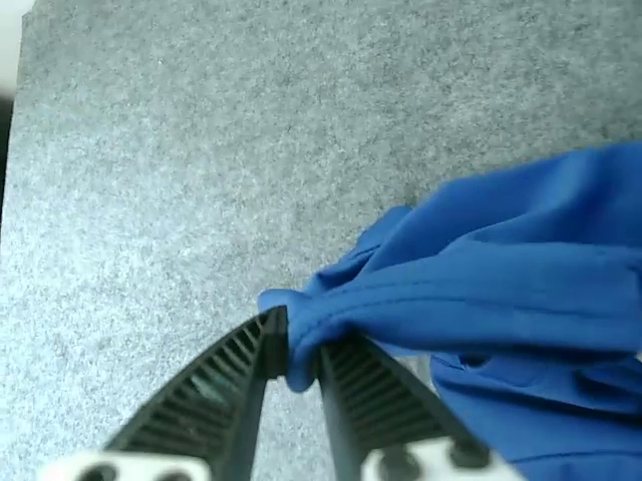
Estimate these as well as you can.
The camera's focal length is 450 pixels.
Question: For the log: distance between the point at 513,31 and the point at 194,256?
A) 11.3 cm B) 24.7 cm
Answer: B

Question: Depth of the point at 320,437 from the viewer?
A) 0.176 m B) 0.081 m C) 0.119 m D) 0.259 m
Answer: D

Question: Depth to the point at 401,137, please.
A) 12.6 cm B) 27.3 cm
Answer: B

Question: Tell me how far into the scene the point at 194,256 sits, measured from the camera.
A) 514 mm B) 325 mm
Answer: B

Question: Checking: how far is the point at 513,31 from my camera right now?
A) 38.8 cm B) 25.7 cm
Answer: B

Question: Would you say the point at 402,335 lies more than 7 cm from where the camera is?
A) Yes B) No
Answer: A

